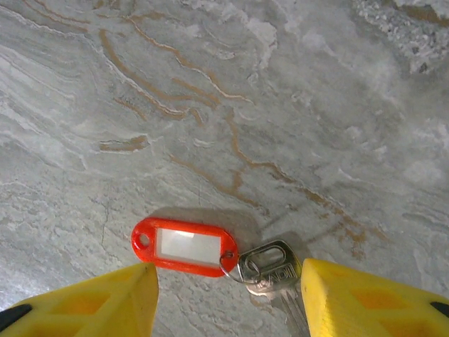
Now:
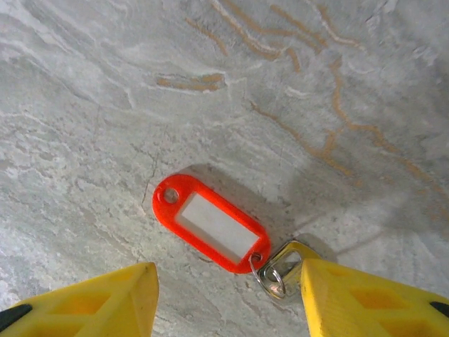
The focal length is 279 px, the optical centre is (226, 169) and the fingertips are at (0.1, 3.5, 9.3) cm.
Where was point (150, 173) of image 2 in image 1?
[104, 218]
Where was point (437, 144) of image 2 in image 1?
[329, 171]
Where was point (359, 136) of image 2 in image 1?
[260, 172]
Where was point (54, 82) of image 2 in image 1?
[32, 156]
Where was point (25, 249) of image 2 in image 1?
[25, 285]
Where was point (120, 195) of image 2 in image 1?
[85, 238]
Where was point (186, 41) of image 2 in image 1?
[116, 114]
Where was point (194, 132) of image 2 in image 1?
[131, 183]
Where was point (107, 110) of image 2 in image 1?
[69, 173]
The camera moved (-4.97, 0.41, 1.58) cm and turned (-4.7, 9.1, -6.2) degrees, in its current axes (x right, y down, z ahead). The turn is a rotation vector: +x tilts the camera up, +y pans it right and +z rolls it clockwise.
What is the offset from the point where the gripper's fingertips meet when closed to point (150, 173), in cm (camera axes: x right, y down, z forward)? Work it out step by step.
In image 1: (104, 218)
Lens distortion: small
With the camera's turn undone = (104, 218) rotated by (4.7, -9.1, 6.2) degrees = (44, 181)
Disparity in x = 44 − 150 = -106 px
Pixels from centre = 44 − 226 = -182 px
Depth = (focal length × move right − pixels from centre × move ahead) / disparity = (279 × (-4.97) − (-182) × 1.58) / (-106) = (-1386.63 − (-287.56)) / (-106) = -1099.07 / (-106) = 10.4 cm
Right of the camera = (x − centre x) × depth / focal length = (150 − 226) × 10.4 / 279 = -2.8 cm
Down from the camera = (y − centre y) × depth / focal length = (173 − 169) × 10.4 / 279 = 0.1 cm
From the fingertips = (right, down, depth) − fingertips = (-2.8, 0.1, 10.4) − (0.1, 3.5, 9.3) = (-2.9, -3.4, 1.1) cm
Between the fingers? no
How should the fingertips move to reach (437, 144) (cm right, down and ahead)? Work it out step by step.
In image 1: (329, 171)
Lens distortion: small
With the camera's turn undone = (329, 171) rotated by (4.7, -9.1, 6.2) degrees = (282, 157)
Disparity in x = 282 − 437 = -155 px
Pixels from centre = 282 − 226 = 56 px
Depth = (focal length × move right − pixels from centre × move ahead) / disparity = (279 × (-4.97) − 56 × 1.58) / (-155) = (-1386.63 − 88.48) / (-155) = -1475.11 / (-155) = 9.5 cm
Right of the camera = (x − centre x) × depth / focal length = (437 − 226) × 9.5 / 279 = 7.2 cm
Down from the camera = (y − centre y) × depth / focal length = (144 − 169) × 9.5 / 279 = -0.9 cm
From the fingertips = (right, down, depth) − fingertips = (7.2, -0.9, 9.5) − (0.1, 3.5, 9.3) = (7.1, -4.4, 0.2) cm
Between the fingers? no
